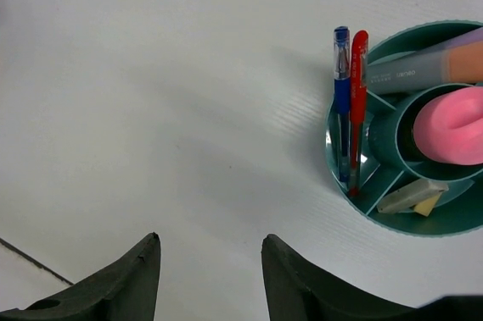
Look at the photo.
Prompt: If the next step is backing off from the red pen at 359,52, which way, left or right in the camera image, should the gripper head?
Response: left

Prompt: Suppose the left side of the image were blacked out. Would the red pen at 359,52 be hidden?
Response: no

